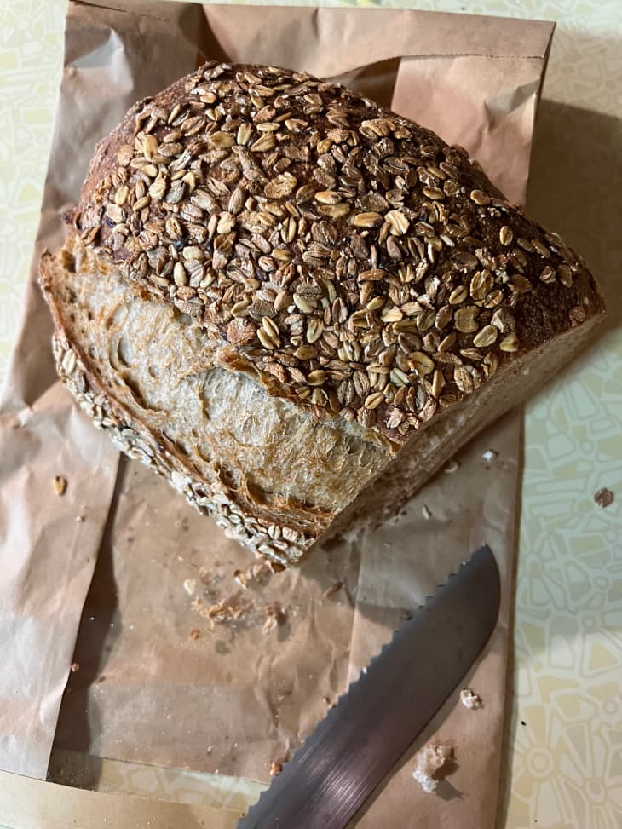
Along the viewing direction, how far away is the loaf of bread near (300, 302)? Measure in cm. 32.5
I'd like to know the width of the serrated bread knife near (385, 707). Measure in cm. 3.0
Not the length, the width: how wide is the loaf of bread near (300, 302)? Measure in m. 0.154
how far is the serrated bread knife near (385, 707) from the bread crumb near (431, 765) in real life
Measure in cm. 2.7
